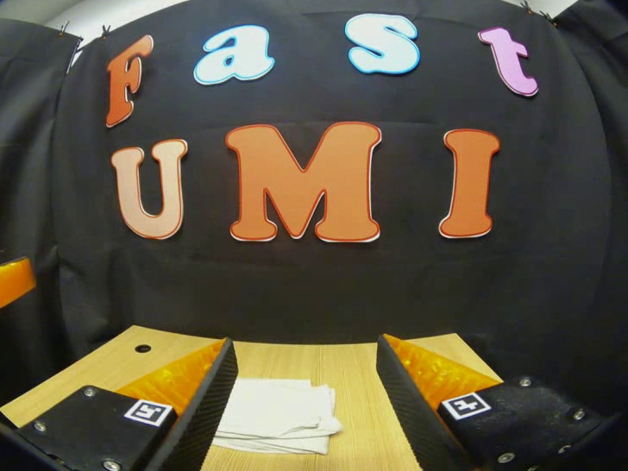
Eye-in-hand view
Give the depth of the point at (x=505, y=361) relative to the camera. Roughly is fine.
~26 inches.
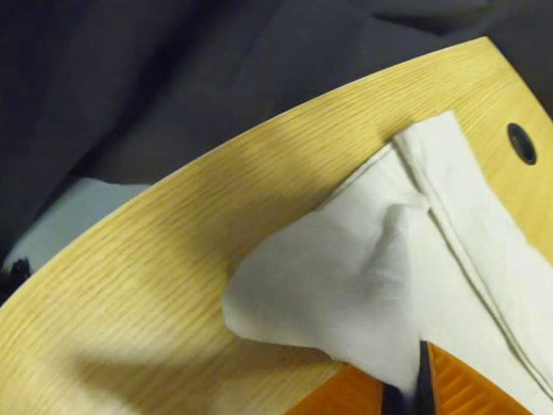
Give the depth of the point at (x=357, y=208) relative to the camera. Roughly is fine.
~7 inches.
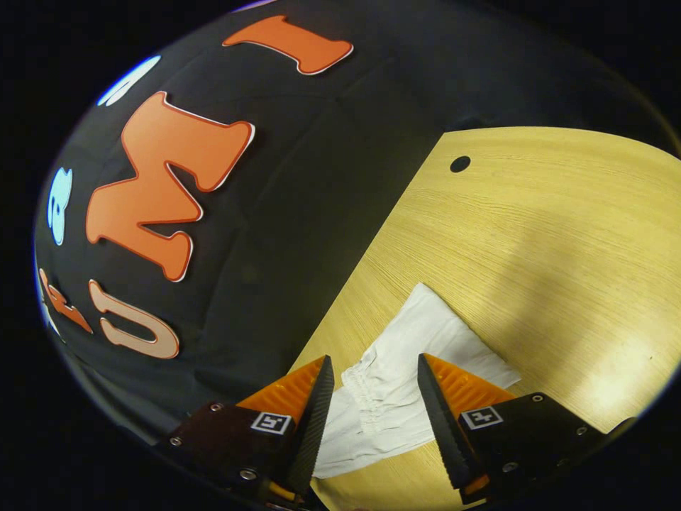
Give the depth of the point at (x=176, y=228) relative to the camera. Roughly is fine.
~13 inches.
